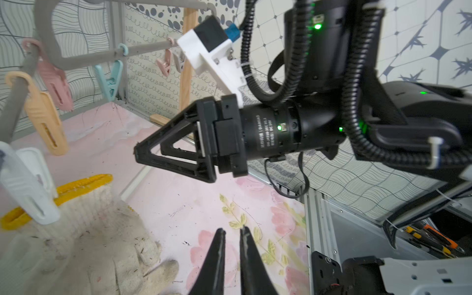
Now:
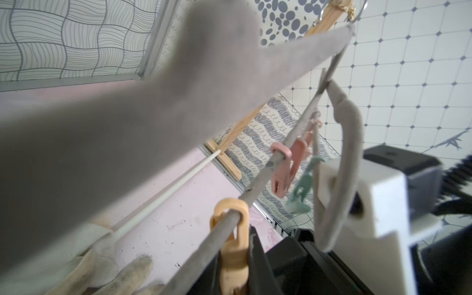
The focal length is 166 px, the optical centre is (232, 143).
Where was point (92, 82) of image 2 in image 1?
[73, 116]
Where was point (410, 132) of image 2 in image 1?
hidden
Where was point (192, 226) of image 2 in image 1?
[193, 209]
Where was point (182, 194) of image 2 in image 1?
[178, 185]
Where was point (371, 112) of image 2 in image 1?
hidden
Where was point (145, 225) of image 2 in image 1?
[148, 218]
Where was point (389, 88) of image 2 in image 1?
hidden
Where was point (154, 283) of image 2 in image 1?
[166, 261]
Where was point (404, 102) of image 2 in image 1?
hidden
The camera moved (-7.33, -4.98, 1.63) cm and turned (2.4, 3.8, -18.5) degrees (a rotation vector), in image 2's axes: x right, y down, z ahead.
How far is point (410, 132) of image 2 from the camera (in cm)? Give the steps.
Match in image 1: hidden, so can't triangulate
Estimated depth ≈ 35.8 cm
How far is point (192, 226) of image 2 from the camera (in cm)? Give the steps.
Match in image 1: (193, 209)
Lens distortion: small, but non-square pixels can throw off triangulation
Estimated depth ≈ 35.7 cm
